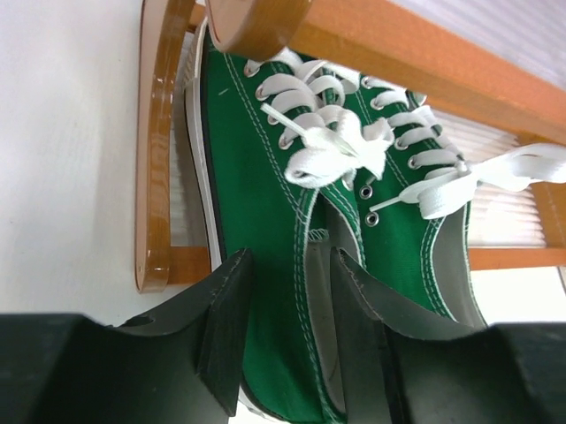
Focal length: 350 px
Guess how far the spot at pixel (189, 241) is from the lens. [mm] Estimated at 205 millimetres.
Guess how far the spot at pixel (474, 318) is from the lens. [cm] Somewhere near 17.7 centimetres.
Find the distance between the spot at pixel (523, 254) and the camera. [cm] Approximately 36.3 centimetres.
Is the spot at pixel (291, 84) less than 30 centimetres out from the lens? yes
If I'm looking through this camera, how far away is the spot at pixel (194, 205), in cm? Looks like 21.3 centimetres.
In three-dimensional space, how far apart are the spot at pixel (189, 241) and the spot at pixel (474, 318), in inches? The distance is about 6.4 inches.
